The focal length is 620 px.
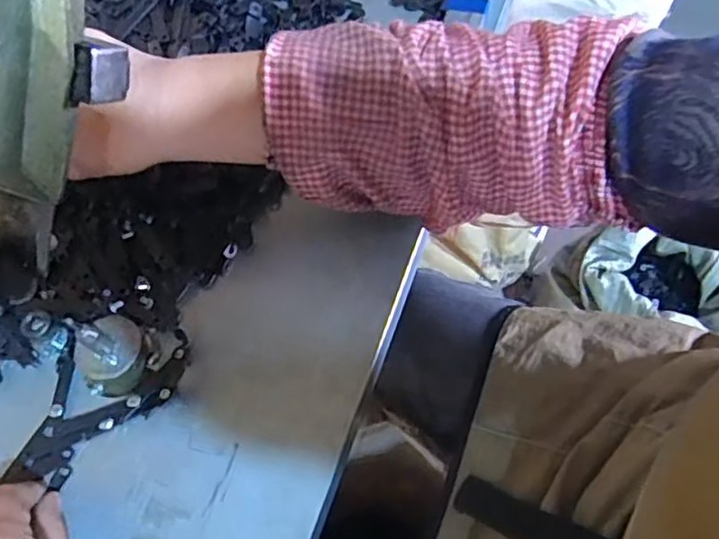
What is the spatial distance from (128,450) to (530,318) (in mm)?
372

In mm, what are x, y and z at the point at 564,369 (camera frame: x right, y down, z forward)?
(185, 91, 550)

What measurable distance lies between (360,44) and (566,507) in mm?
379

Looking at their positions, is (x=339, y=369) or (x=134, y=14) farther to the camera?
(x=134, y=14)

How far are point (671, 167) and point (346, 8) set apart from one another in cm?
30.9

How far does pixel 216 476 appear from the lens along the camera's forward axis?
1.176 ft

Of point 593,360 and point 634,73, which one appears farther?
point 593,360

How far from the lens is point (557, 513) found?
0.480 meters

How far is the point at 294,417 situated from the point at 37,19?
0.791 ft

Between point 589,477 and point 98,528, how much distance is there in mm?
362

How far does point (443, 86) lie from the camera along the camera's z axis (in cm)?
32.2

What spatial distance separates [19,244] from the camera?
0.924ft

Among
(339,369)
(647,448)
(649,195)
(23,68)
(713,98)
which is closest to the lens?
(23,68)

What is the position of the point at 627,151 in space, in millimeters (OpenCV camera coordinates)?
(133, -58, 301)

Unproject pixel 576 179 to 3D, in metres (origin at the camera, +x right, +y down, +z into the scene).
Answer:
(0.117, -0.049, 0.330)

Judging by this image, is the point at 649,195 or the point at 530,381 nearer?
the point at 649,195

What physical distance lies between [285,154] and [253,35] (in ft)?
0.623

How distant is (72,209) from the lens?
1.404 ft

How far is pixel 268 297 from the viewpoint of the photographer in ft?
1.344

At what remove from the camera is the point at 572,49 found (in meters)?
0.317

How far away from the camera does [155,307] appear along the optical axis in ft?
1.304

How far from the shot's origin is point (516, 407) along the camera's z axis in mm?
556

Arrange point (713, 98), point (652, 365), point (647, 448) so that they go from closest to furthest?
point (713, 98), point (647, 448), point (652, 365)
